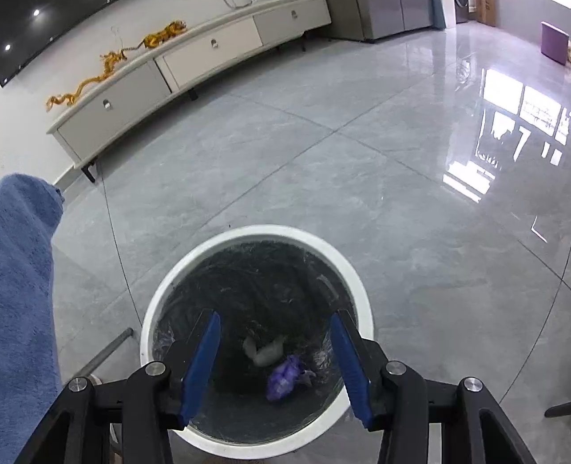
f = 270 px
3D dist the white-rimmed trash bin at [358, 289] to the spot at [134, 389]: 223 millimetres
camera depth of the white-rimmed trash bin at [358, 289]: 252 millimetres
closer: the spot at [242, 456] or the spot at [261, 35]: the spot at [242, 456]
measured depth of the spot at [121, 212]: 920 millimetres
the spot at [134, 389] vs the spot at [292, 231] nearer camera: the spot at [134, 389]
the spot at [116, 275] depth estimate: 724 millimetres
